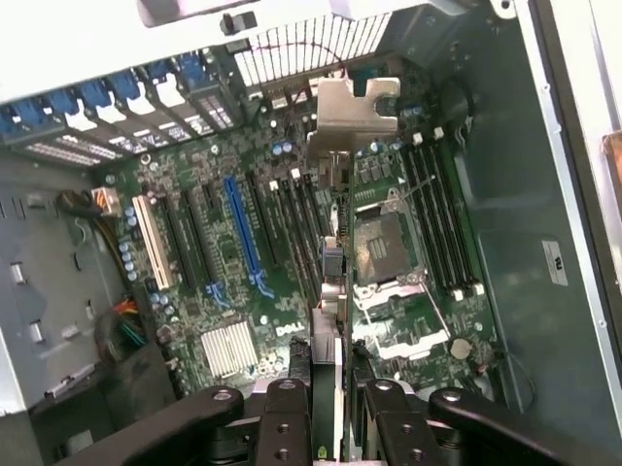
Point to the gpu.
(330, 292)

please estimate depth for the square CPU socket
35.9 centimeters

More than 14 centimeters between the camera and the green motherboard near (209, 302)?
yes

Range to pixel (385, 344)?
36.1 centimeters

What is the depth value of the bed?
bed not visible

